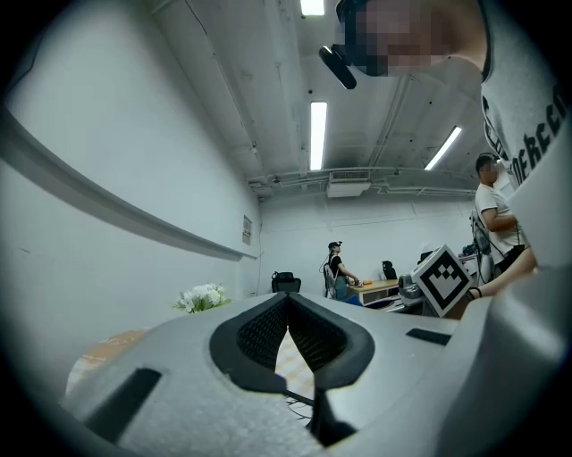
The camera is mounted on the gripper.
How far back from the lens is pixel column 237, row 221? Around 2.264 meters.
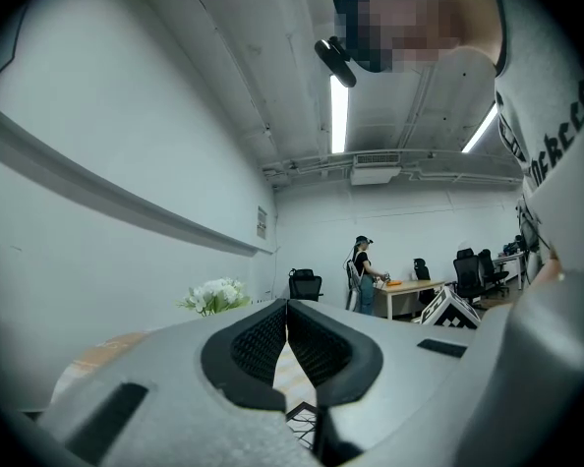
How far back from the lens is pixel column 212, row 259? Around 1.574 meters.
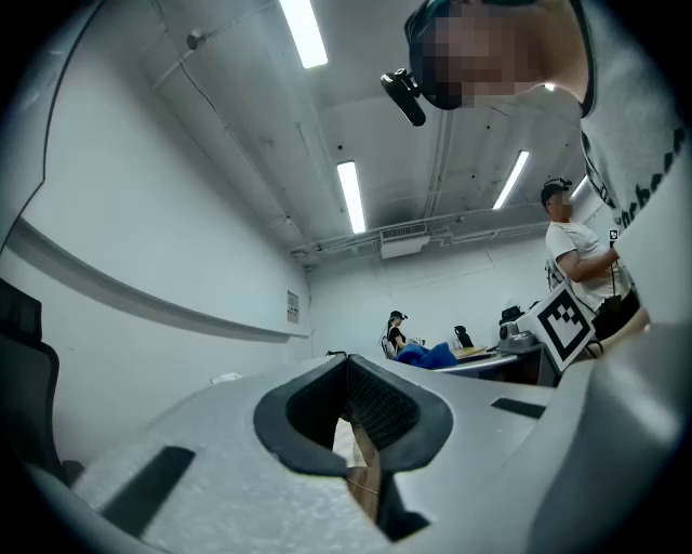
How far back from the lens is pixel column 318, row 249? Around 2.862 meters.
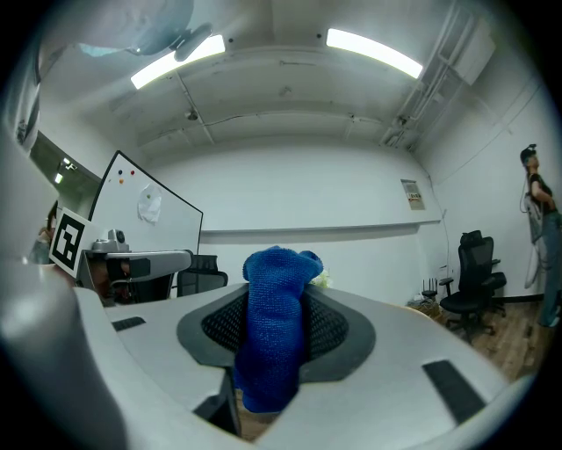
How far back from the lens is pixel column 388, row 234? Around 1.591 meters.
